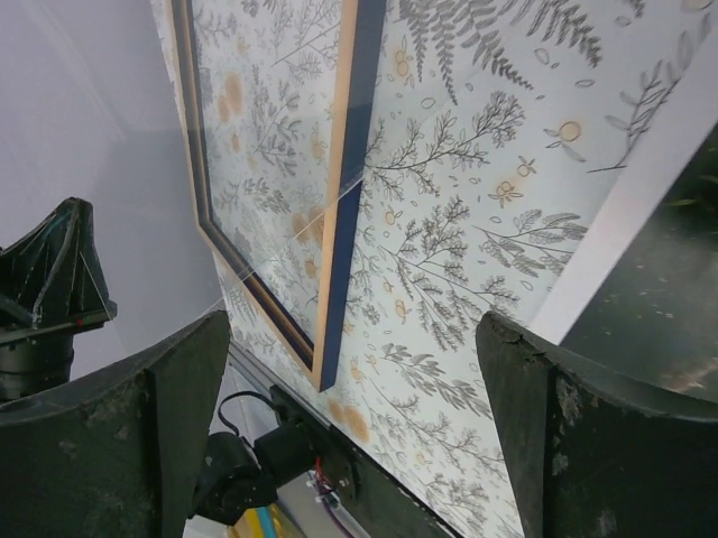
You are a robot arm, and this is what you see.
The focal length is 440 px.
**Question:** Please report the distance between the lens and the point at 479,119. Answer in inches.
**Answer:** 8.5

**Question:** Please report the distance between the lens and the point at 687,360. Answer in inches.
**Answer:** 6.7

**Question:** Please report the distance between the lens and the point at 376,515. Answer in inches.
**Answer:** 18.2

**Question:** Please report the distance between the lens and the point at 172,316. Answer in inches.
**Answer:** 28.6

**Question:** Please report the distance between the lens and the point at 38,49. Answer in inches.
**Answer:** 21.9

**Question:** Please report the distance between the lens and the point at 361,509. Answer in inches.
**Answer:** 19.2

